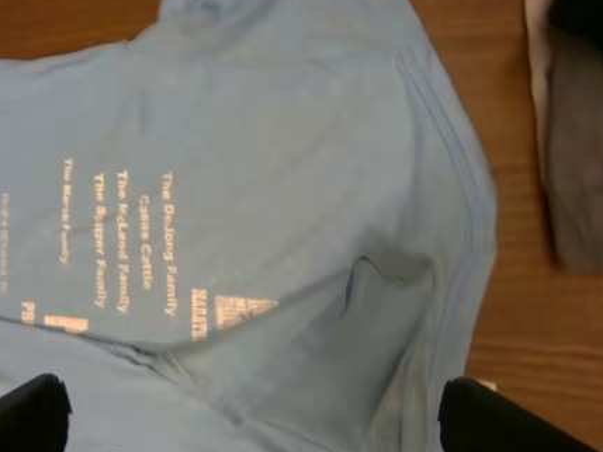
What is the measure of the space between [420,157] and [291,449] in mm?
231

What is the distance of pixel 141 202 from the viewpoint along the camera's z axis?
0.352 meters

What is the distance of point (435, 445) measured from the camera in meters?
0.323

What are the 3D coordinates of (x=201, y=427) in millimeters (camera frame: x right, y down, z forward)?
(-77, 156, 342)

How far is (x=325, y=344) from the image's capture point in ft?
1.091

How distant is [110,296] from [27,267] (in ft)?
0.267

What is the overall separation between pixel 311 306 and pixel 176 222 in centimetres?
12.2

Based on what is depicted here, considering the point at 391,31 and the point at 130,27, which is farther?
the point at 130,27

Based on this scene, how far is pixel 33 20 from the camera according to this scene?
1.208ft

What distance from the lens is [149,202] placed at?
35.1 cm

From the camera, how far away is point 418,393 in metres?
0.325

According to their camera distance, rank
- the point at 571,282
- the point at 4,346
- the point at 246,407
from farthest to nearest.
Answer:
1. the point at 4,346
2. the point at 246,407
3. the point at 571,282

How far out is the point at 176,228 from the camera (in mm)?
348

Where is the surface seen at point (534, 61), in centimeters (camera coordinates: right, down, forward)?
(14.8, -10.6, 30.9)

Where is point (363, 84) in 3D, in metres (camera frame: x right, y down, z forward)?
(0.043, -0.101, 0.334)

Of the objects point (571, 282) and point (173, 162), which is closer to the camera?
point (571, 282)

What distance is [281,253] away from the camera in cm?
33.8

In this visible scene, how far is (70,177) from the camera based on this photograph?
360 millimetres

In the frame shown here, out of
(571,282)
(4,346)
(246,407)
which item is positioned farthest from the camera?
(4,346)

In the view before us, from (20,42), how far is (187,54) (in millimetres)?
155

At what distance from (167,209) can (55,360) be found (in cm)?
16.0

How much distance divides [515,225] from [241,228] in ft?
0.620

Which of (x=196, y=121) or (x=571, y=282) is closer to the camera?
(x=571, y=282)
